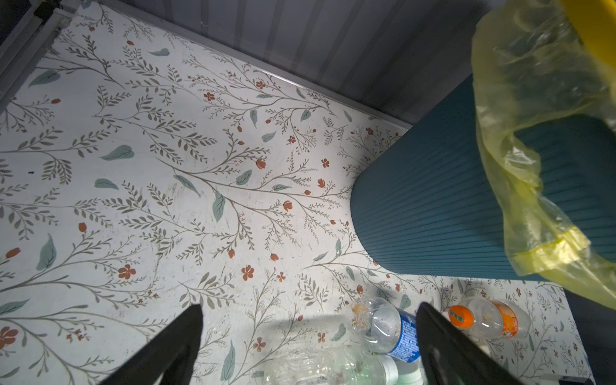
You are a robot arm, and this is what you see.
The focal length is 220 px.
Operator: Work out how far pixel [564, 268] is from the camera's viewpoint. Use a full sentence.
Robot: The camera is separated from pixel [564, 268] by 147 millimeters.
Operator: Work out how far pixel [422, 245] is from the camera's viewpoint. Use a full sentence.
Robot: Pixel [422, 245] is at a depth of 264 millimeters.
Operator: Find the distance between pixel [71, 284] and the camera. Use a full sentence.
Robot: The distance from the camera to pixel [71, 284] is 213 millimeters.
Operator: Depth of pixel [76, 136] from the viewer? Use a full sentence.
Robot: From the lens, pixel [76, 136] is about 253 millimeters away.
